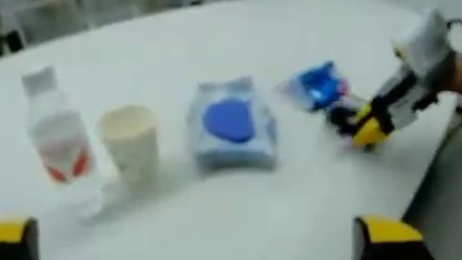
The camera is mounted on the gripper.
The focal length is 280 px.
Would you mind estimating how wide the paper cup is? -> 56 millimeters
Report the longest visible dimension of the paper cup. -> 93 millimeters
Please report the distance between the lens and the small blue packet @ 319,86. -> 485 millimeters
